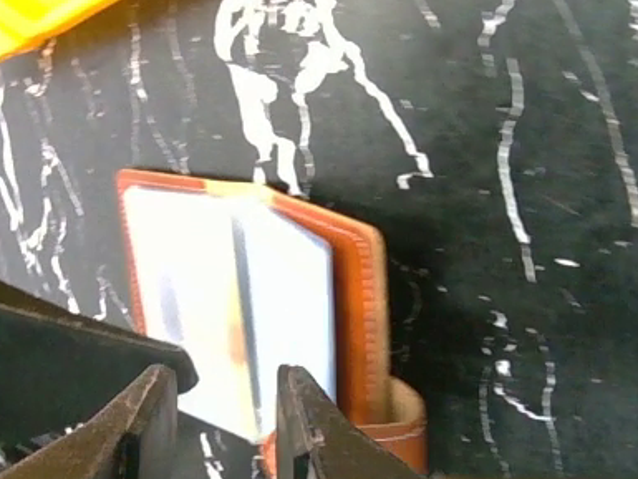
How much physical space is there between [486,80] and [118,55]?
6.26 inches

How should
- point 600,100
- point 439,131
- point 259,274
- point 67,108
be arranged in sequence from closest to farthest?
1. point 600,100
2. point 439,131
3. point 259,274
4. point 67,108

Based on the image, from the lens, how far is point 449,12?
0.18m

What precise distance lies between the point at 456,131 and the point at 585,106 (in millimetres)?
33

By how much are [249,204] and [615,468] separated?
0.13 m

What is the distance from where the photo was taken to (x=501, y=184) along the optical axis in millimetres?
186

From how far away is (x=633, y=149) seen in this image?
6.43 inches

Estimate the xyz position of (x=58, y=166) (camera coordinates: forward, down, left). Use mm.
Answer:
(336, -35, 124)

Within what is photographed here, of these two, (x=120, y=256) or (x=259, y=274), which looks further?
(x=120, y=256)

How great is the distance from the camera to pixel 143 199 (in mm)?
279

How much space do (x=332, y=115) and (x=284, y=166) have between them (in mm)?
27

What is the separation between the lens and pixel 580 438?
188mm

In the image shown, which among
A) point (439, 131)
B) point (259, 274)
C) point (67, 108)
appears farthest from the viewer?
point (67, 108)

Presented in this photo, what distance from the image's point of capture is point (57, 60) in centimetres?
31.2

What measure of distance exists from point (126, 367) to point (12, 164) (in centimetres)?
20.2

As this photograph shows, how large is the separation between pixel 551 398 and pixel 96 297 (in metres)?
0.23

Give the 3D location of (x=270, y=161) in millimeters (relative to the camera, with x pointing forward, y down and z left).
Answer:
(240, -25, 16)

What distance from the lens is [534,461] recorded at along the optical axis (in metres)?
0.20

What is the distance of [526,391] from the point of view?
0.20m

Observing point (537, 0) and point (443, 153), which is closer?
point (537, 0)

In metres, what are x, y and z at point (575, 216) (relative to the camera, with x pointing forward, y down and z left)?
(0.175, -0.005, -0.060)

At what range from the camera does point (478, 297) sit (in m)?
0.20
